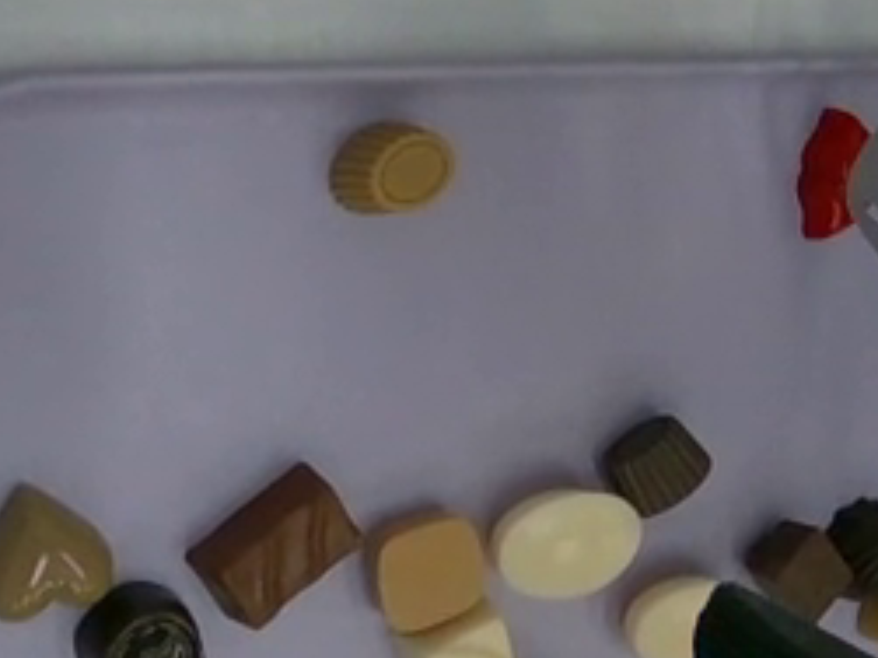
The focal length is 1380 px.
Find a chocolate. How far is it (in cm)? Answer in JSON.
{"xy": [274, 547], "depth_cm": 30.3}
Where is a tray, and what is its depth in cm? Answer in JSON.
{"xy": [134, 309], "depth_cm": 29.1}
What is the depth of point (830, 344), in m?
0.376
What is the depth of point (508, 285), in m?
0.328
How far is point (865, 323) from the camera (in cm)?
37.9
